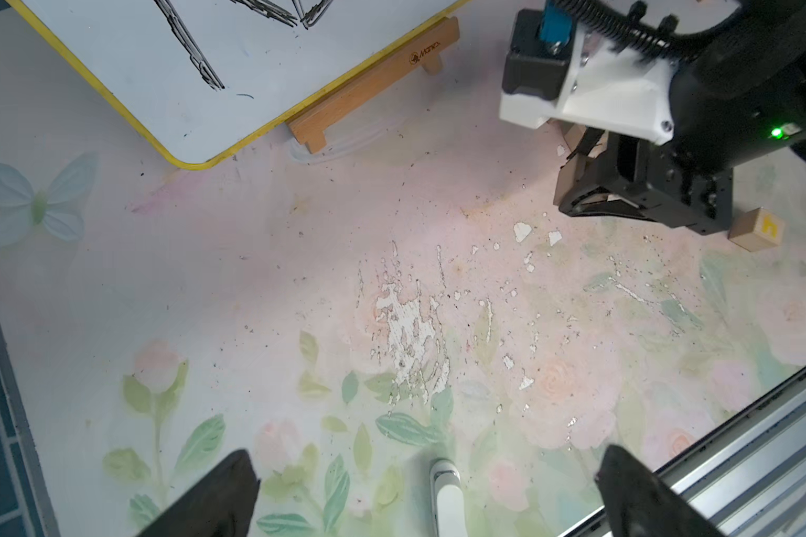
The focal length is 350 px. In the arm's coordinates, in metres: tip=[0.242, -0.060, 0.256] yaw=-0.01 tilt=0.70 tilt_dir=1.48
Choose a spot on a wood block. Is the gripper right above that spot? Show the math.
Wood block: pixel (757, 231)
Spot straight below the gripper: (408, 370)
Error right in the image ≈ 0.349 m
Error up in the image ≈ 0.125 m
Image right, in the arm's axes = (cos(yaw), sin(yaw)) = (cos(-0.01), sin(-0.01)) = (1.000, -0.010)
Image up, in the arm's axes = (-sin(yaw), cos(yaw)) = (0.010, 1.000)
Move = error right · image right + error up · image up = 0.349 · (1.000, -0.010) + 0.125 · (0.010, 1.000) = (0.350, 0.122) m
Goal = tip + move = (0.242, -0.060) + (0.350, 0.122) = (0.592, 0.062) m
Distance to move = √(0.350² + 0.122²) = 0.371 m
Lined up (within 0.02 m)? 0.371 ≥ 0.02, so no
